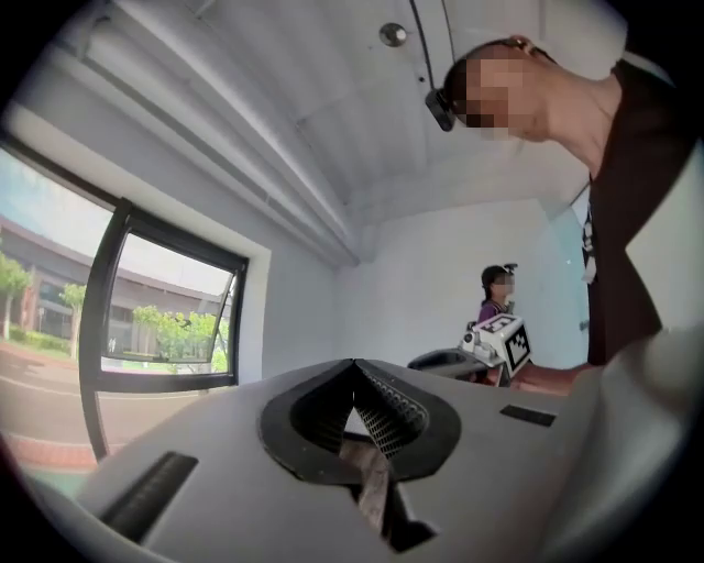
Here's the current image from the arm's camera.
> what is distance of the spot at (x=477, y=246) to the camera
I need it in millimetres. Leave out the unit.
1538
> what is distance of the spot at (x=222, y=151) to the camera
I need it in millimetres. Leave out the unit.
559
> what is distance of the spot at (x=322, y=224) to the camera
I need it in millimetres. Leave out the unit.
1280
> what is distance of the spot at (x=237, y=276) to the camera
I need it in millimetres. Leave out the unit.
1161
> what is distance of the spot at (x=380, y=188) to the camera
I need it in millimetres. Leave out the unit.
2301
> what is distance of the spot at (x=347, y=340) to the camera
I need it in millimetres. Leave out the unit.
1788
